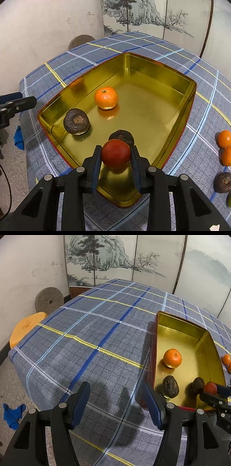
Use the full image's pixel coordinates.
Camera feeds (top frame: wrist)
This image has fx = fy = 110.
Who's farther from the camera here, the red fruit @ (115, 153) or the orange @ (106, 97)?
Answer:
The orange.
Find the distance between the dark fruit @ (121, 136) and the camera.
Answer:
Roughly 5.4in.
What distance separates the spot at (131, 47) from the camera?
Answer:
Roughly 14.3in.
